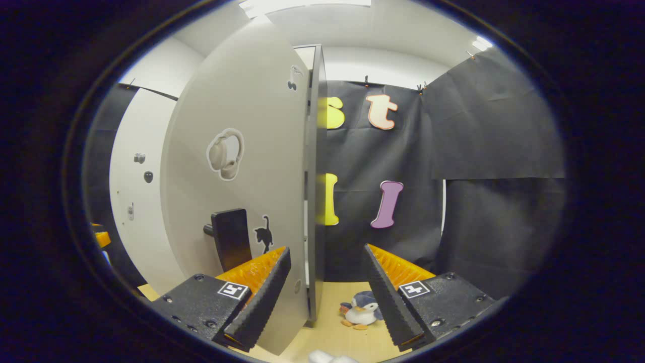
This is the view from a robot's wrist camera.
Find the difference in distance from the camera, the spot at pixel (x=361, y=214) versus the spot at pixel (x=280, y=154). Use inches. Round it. 24 in
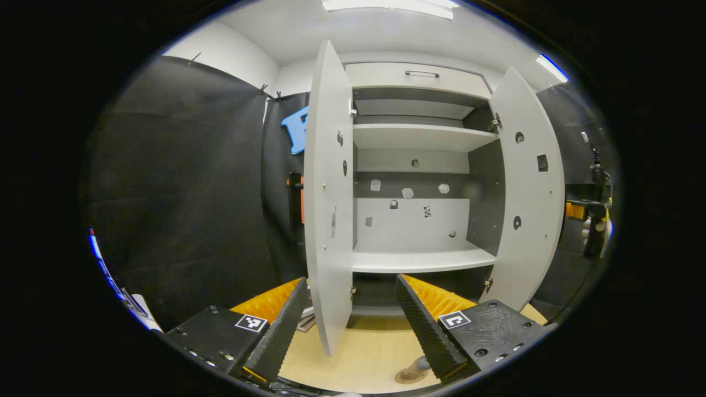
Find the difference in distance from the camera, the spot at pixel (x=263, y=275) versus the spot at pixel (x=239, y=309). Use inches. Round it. 33 in
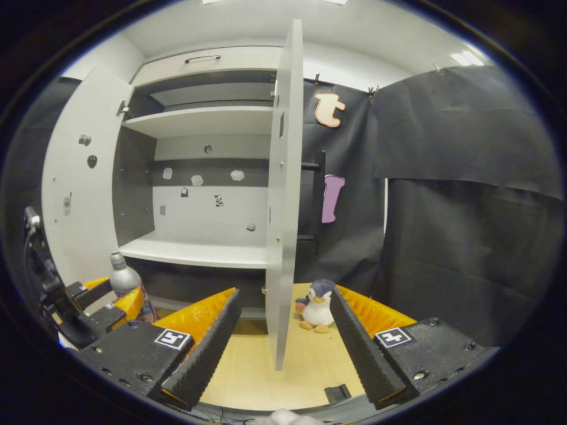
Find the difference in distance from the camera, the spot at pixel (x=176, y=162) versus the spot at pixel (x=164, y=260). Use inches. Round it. 8 in
